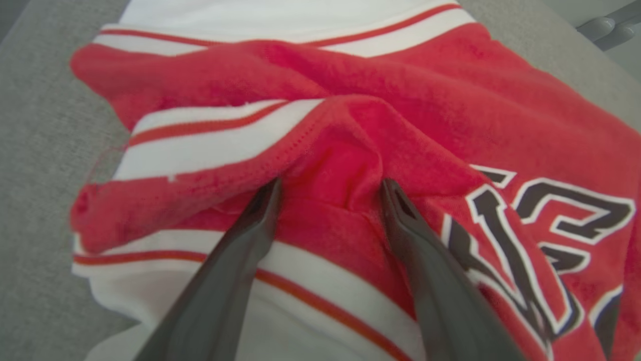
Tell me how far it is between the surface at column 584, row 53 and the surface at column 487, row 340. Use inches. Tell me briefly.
Approximately 6.9 inches.
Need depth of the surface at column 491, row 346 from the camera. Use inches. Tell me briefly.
Somewhere near 2.0 inches.
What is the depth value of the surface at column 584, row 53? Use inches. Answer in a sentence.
I'd say 5.1 inches.
